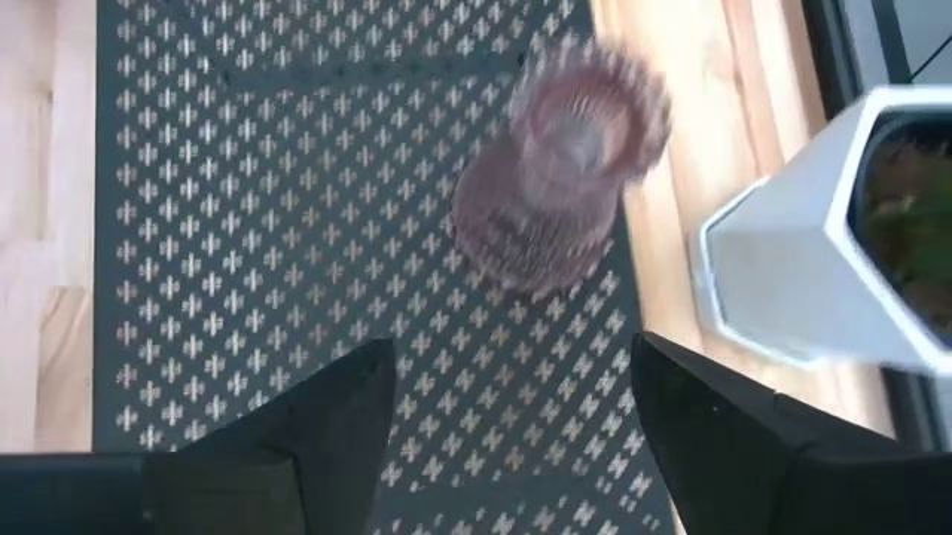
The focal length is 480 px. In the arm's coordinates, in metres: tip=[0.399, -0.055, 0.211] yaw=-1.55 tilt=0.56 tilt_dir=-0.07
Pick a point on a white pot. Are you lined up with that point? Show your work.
White pot: at (811, 244)
Spot straight below the gripper: (486, 360)
Offset right in the picture ≈ 0.153 m
Offset up in the picture ≈ 0.053 m
Picture right, in the arm's axes = (cos(yaw), sin(yaw)) = (cos(-1.55), sin(-1.55)) = (0.021, -1.000)
Picture up, in the arm's axes = (-sin(yaw), cos(yaw)) = (1.000, 0.021)
Move = offset right × picture right + offset up × picture up = 0.153 × (0.021, -1.000) + 0.053 × (1.000, 0.021) = (0.056, -0.152) m
New position = tip + move = (0.399, -0.055) + (0.056, -0.152) = (0.455, -0.207) m
Length of the move = √(0.056² + (-0.152)²) = 0.162 m
Lined up (within 0.02 m)? 0.162 ≥ 0.02, so no
